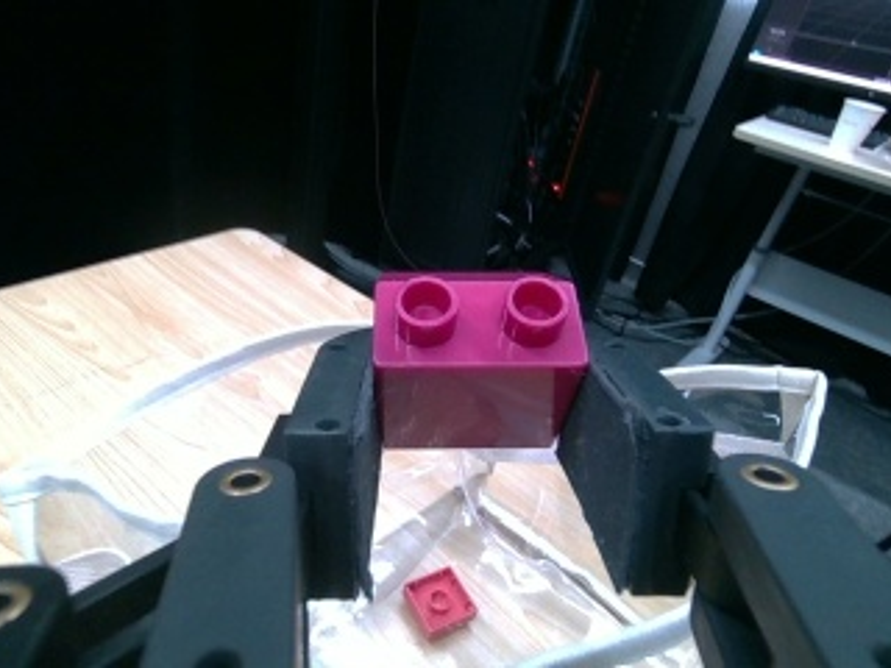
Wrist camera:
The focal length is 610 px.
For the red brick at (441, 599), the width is 3.4 cm.
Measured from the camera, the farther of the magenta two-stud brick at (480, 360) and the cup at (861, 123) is the cup.
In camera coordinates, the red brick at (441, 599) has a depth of 34.1 cm.
